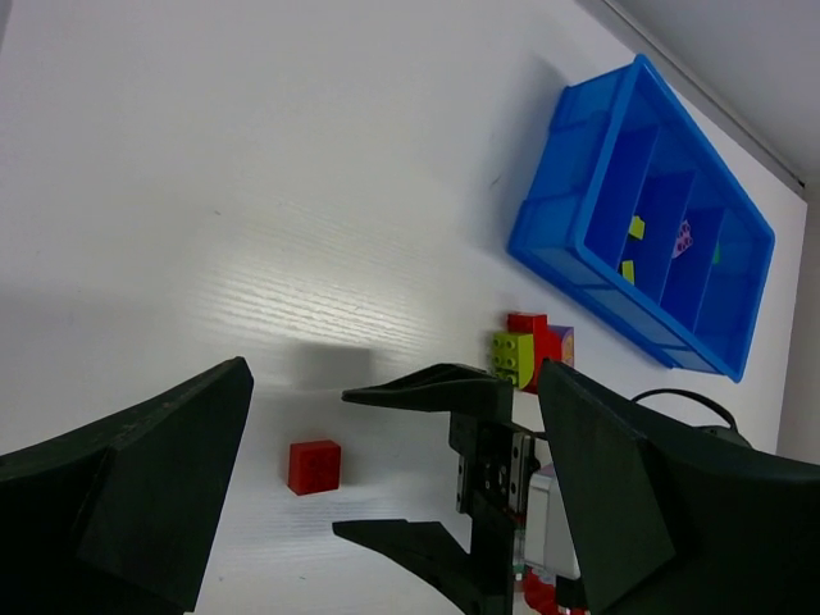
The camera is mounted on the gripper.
Q1. If you rotated this photo by 180 degrees, would the red lego at pixel x=314, y=465 be the lower of the two, compared with the green block at pixel x=525, y=347?
A1. No

Q2. If a visual-servo error is the green block at pixel x=525, y=347's pixel position minus the red lego at pixel x=314, y=465's, does the x part of that error point right or left?
A2. Right

Q3. If the photo were rotated 90 degrees clockwise, which would be further right: the red lego at pixel x=314, y=465 or the green block at pixel x=525, y=347?
A3. The green block

Q4. To line the red lego at pixel x=314, y=465 up horizontally with the green block at pixel x=525, y=347 in the image, which way should it not slide, left or right?
A4. Left

